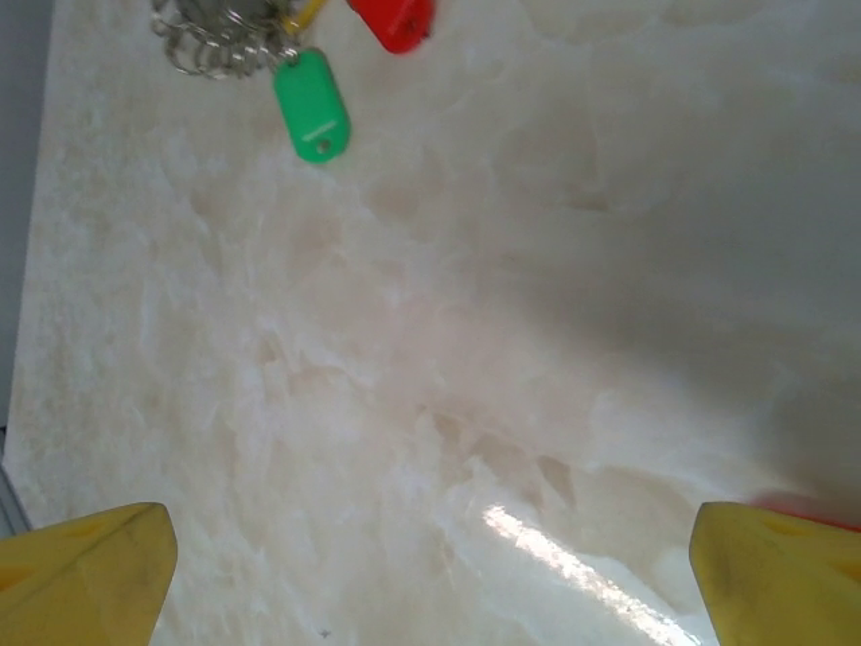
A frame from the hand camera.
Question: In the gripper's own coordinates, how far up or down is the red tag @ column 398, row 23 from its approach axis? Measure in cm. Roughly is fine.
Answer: Up 9 centimetres

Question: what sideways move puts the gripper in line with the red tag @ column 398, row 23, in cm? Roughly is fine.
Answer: Left 1 centimetre

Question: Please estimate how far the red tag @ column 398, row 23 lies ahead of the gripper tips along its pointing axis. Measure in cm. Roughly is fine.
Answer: ~13 centimetres

